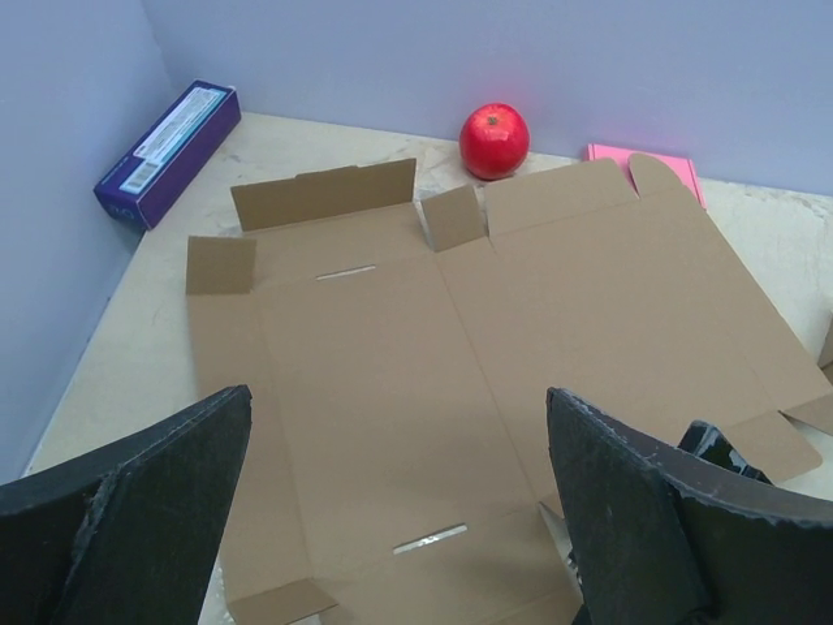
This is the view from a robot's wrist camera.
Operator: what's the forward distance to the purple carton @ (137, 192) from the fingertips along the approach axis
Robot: 32.3cm
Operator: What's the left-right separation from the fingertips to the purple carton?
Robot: Left: 26.0cm
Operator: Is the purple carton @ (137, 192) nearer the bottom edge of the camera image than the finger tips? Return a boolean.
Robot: False
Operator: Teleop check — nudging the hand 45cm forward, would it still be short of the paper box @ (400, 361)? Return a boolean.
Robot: False
